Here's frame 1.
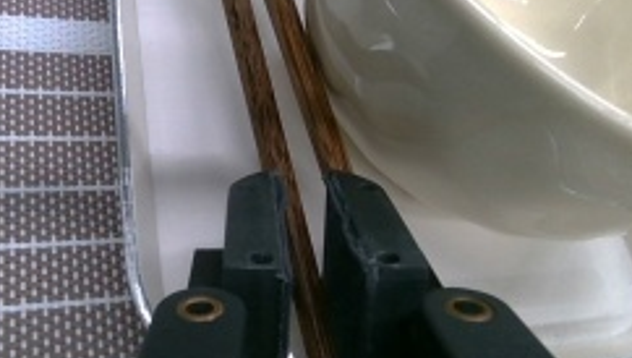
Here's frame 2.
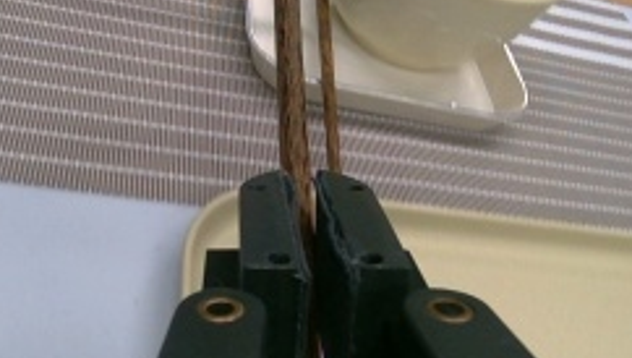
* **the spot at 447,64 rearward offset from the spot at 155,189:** 93mm
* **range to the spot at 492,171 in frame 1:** 106mm
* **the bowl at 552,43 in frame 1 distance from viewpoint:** 180mm
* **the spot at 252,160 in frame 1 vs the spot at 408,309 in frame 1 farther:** the spot at 252,160 in frame 1
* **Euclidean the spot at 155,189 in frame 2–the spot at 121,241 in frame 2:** 27mm
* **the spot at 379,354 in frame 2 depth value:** 79mm
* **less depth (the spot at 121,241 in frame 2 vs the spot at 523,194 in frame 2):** the spot at 121,241 in frame 2
